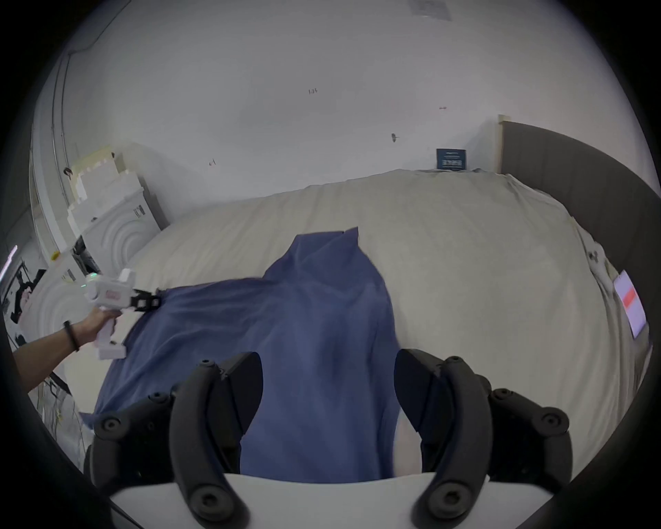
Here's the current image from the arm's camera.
Checking: how far is the surface at (171,268) from my camera right now?
The camera is 0.506m from the surface at (171,268).
Checking: how far is the surface at (282,304) from my camera right now?
The camera is 0.306m from the surface at (282,304).
Checking: how far is the surface at (278,326) from my camera right now?
The camera is 0.274m from the surface at (278,326).
Checking: how far is the surface at (476,122) from my camera right now?
The camera is 0.639m from the surface at (476,122).
Checking: how far is the surface at (254,164) from my camera right now?
The camera is 0.901m from the surface at (254,164).
Checking: how far is the surface at (257,341) from my camera right now?
The camera is 0.263m from the surface at (257,341).
Could you estimate how far the surface at (380,192) is from the camera?
Roughly 0.640m from the viewpoint.
How distant is the surface at (380,192) from the surface at (282,304)?
My estimate is 0.526m.
